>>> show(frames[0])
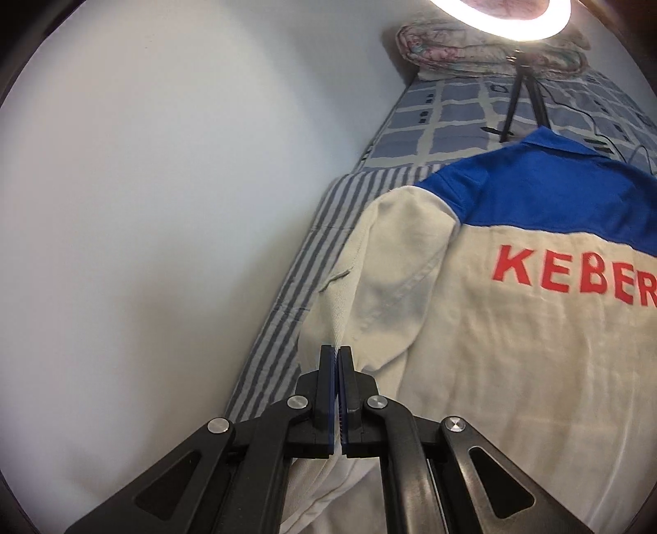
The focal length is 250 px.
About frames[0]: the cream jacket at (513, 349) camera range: 17.7 centimeters
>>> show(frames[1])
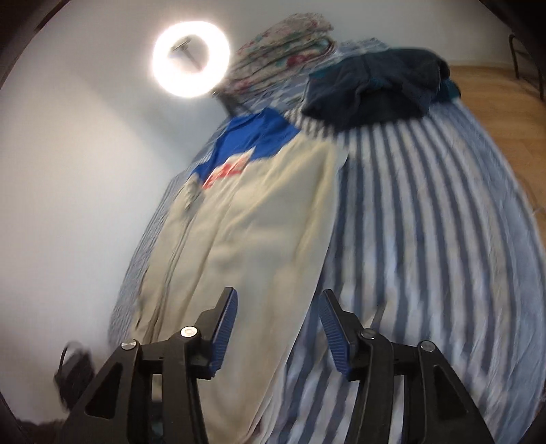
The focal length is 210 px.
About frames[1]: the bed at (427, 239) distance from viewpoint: 14.5 centimeters
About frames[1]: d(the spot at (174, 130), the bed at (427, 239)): 112.2 centimeters
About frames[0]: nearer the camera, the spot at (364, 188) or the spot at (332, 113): the spot at (364, 188)
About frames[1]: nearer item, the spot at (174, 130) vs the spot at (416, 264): the spot at (416, 264)
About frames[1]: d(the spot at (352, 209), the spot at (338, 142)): 14.3 centimeters
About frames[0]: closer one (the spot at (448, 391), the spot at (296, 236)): the spot at (448, 391)
